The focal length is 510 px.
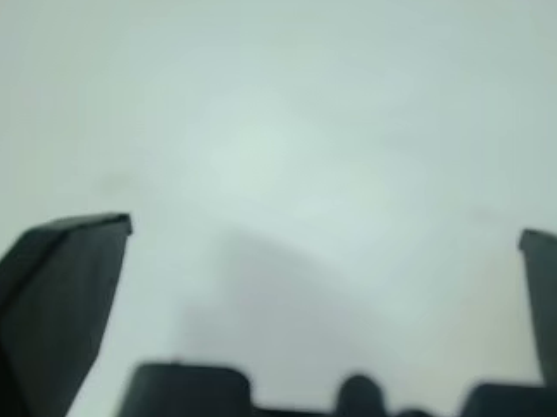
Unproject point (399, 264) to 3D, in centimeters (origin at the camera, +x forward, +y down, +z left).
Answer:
(14.0, 1.6, -3.4)

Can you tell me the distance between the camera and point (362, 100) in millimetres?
162

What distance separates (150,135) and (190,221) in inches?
1.48

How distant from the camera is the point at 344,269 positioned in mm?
145

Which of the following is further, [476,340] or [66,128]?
[66,128]

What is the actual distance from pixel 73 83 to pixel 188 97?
51 millimetres

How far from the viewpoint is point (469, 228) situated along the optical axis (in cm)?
13.6

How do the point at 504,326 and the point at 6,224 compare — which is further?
the point at 6,224

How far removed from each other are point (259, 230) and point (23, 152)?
10.4 centimetres

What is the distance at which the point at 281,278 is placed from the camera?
0.494ft

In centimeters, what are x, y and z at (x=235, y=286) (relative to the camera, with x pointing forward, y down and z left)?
(15.5, 2.4, 1.3)

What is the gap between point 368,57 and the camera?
16.6 cm

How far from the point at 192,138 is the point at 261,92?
1.10 inches

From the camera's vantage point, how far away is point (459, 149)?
14.5 centimetres

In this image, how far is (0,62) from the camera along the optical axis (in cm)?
22.4

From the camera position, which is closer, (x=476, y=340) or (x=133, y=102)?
(x=476, y=340)

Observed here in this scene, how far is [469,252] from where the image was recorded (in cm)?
13.4

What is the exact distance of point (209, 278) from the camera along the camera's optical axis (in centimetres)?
15.9

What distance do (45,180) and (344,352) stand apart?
127 millimetres

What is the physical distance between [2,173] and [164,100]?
70mm

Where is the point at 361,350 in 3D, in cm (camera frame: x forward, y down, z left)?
(13.6, 3.9, -2.3)
